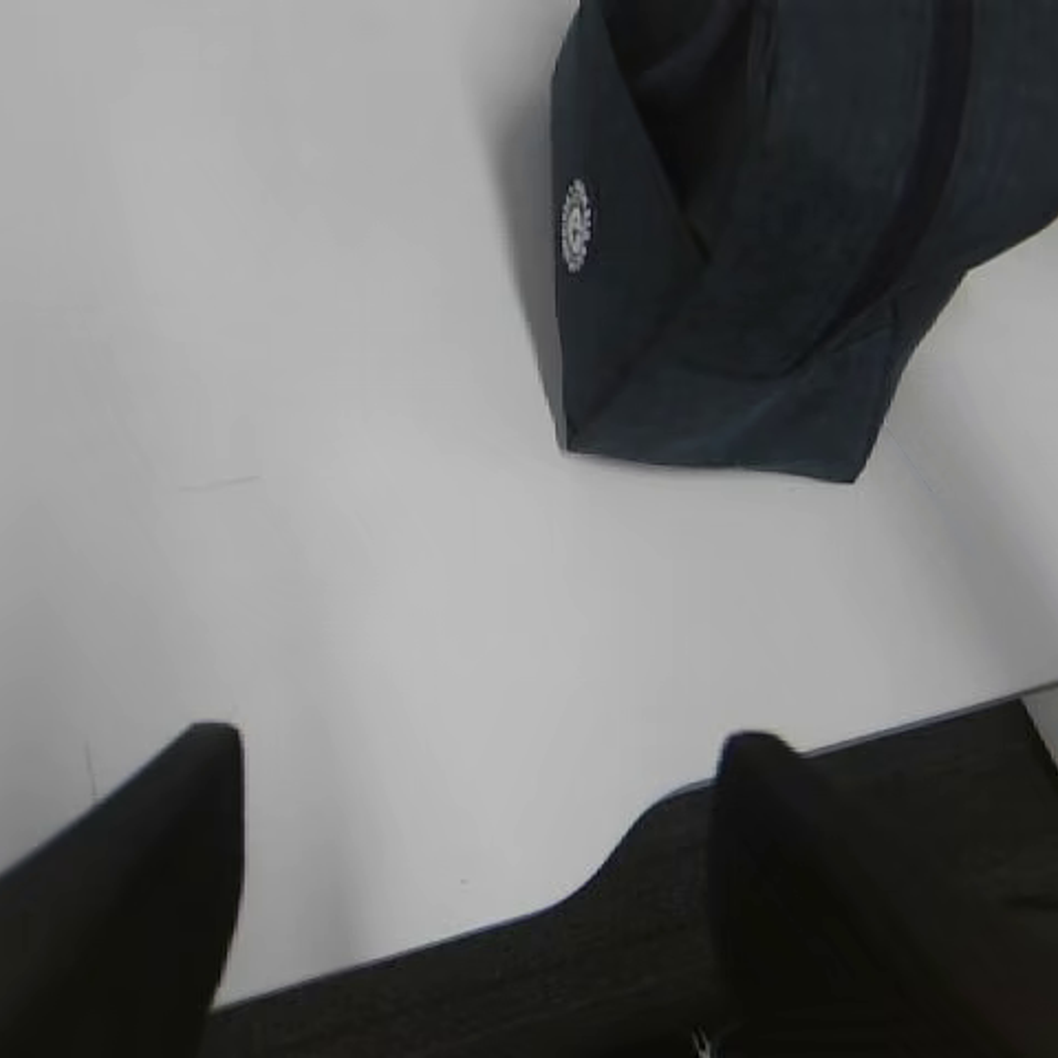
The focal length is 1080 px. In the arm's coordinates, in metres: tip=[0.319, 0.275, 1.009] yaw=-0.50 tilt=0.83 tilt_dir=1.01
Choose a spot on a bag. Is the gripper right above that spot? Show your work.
Bag: pixel (785, 175)
Going straight down, the gripper lands at: (414, 954)
Offset right in the image: about 0.095 m
Offset up in the image: about 0.193 m
Image right, in the arm's axes = (cos(yaw), sin(yaw)) = (cos(-0.50), sin(-0.50)) = (0.878, -0.479)
Image up, in the arm's axes = (-sin(yaw), cos(yaw)) = (0.479, 0.878)
Move = offset right * image right + offset up * image up = 0.095 * (0.878, -0.479) + 0.193 * (0.479, 0.878) = (0.176, 0.124) m
Target = tip + move = (0.319, 0.275) + (0.176, 0.124) = (0.495, 0.399) m
Length of the move = sqrt(0.176^2 + 0.124^2) = 0.215 m
Lined up (within 0.02 m)? 0.215 >= 0.02, so no
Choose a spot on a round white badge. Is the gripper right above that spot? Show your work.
Round white badge: pixel (576, 219)
Going straight down, the gripper lands at: (414, 954)
Offset right in the image: about 0.055 m
Offset up in the image: about 0.260 m
Image right, in the arm's axes = (cos(yaw), sin(yaw)) = (cos(-0.50), sin(-0.50)) = (0.878, -0.479)
Image up, in the arm's axes = (-sin(yaw), cos(yaw)) = (0.479, 0.878)
Move = offset right * image right + offset up * image up = 0.055 * (0.878, -0.479) + 0.260 * (0.479, 0.878) = (0.173, 0.202) m
Target = tip + move = (0.319, 0.275) + (0.173, 0.202) = (0.492, 0.477) m
Length of the move = sqrt(0.173^2 + 0.202^2) = 0.266 m
Lined up (within 0.02 m)? 0.266 >= 0.02, so no
